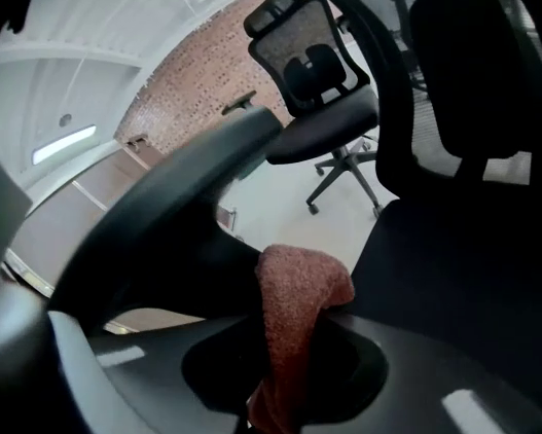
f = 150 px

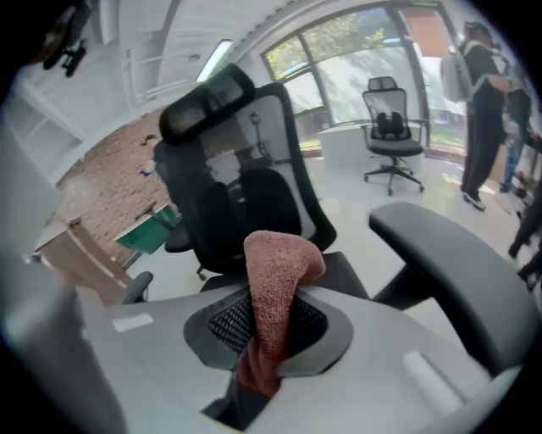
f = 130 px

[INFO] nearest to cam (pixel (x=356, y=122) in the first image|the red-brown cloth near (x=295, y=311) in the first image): red-brown cloth near (x=295, y=311) in the first image
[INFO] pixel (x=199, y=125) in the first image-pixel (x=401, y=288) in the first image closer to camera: pixel (x=401, y=288) in the first image
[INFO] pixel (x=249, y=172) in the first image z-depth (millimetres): 2522
